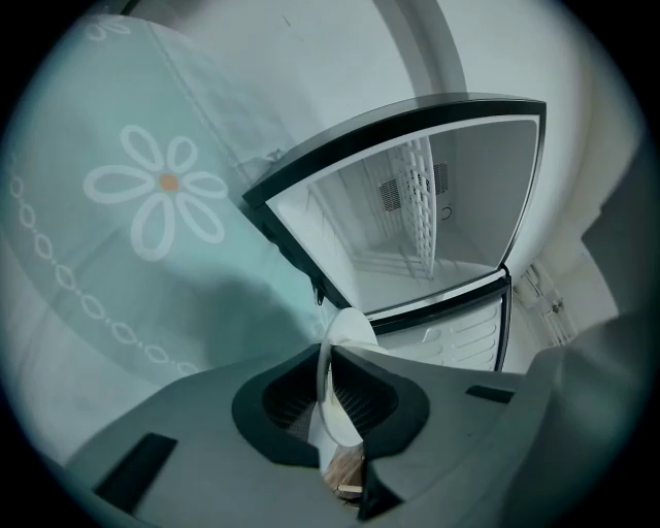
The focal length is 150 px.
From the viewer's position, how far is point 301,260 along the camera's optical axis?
0.25m

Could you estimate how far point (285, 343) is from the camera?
191 millimetres

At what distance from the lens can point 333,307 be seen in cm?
36.5

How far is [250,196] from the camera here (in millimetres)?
165

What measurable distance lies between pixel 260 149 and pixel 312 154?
22.2 cm

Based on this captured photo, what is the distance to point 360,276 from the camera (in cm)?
47.9

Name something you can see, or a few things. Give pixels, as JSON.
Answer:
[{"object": "wire rack", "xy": [418, 207]}]

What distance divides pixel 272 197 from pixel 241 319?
0.459 feet

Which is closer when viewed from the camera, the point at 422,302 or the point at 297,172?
the point at 297,172

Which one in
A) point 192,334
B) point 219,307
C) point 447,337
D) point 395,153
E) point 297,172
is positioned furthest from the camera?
point 447,337

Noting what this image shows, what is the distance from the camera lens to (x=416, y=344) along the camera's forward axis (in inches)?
14.10

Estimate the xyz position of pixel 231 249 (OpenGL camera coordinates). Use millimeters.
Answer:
(-113, 18, -161)

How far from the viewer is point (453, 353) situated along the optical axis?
34.0cm

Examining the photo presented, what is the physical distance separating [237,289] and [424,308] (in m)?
0.40

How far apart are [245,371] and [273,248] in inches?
6.77

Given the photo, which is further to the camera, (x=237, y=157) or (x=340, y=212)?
(x=340, y=212)

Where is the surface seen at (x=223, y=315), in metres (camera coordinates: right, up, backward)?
(-0.102, -0.048, -0.129)

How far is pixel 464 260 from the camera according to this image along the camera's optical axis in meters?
0.35
